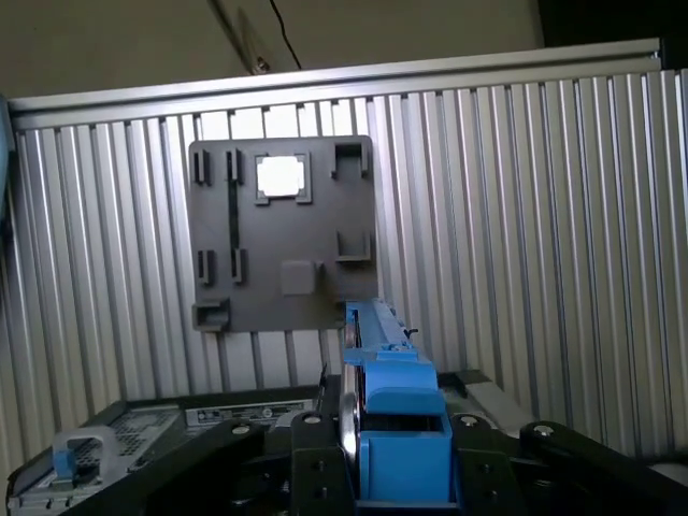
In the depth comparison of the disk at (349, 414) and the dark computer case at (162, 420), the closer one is the disk.
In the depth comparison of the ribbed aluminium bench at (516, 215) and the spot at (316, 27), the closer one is the ribbed aluminium bench at (516, 215).
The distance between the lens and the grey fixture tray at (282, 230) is 0.48 m.
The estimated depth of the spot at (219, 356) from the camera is 0.48 m.
